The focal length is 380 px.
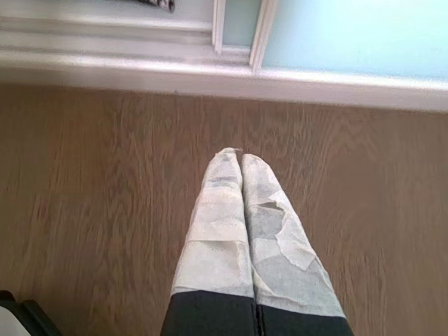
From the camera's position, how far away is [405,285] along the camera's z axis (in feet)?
2.30

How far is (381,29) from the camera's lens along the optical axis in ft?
1.94

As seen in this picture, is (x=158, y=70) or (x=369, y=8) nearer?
(x=369, y=8)

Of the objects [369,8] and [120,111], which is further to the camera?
[120,111]

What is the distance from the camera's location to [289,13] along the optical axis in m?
0.56

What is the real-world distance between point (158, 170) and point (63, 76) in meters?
0.26

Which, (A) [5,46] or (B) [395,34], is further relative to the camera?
(A) [5,46]

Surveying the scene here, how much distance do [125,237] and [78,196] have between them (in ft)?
0.39

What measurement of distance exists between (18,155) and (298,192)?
0.53 m

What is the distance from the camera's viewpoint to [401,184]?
0.75 meters

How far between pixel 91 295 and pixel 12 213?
211 millimetres

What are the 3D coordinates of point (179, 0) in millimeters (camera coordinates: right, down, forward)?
(-84, -314, 735)

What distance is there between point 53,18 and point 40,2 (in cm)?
4.0

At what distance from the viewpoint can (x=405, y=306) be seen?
68.7cm

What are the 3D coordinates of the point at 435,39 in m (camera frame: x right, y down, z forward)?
(0.321, -0.195, 0.608)

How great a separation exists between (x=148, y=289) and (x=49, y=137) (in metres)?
0.35

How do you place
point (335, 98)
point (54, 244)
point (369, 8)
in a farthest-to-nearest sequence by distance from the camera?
point (335, 98) > point (54, 244) > point (369, 8)

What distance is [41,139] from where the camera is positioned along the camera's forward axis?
72.3 cm

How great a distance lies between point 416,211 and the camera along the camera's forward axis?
740 millimetres

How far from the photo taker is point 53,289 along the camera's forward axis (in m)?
0.64

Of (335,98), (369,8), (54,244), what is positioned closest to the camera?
(369,8)

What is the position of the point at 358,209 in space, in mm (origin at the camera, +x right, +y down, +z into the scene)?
(250, 78, 730)

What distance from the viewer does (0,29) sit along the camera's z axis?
71.2 centimetres
